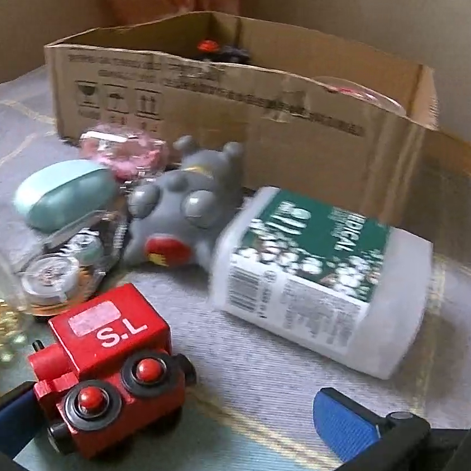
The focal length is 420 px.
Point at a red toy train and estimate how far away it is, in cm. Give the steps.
Location: (110, 376)
Endpoints: (38, 401), (171, 342)
Size in pixels = √((171 - 38)² + (401 - 342)²) = 145 px
Physical size ≈ 4.7 cm
Depth = focal length · physical size / size in pixels = 420 · 4.7 / 145 = 13.6 cm
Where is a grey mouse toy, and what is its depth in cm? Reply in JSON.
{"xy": [181, 210], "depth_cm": 18.2}
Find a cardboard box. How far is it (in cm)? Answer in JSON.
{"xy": [311, 139], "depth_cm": 20.3}
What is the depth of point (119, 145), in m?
0.25
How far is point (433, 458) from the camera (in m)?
0.07
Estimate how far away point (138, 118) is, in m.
0.25
